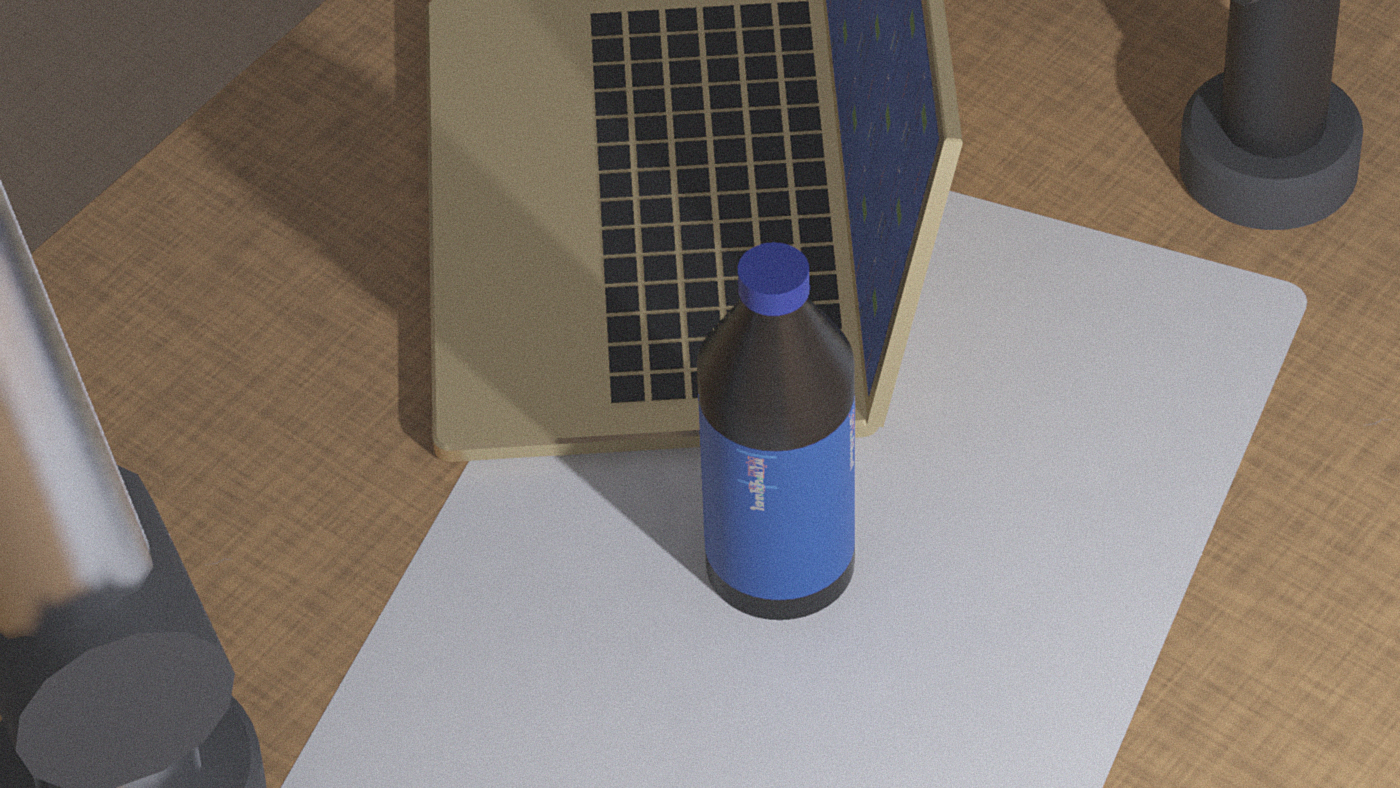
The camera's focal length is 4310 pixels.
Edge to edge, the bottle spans 0.2 ft.
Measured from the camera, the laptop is 6.9 ft away.
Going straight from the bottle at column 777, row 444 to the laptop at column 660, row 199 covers 0.9 ft.
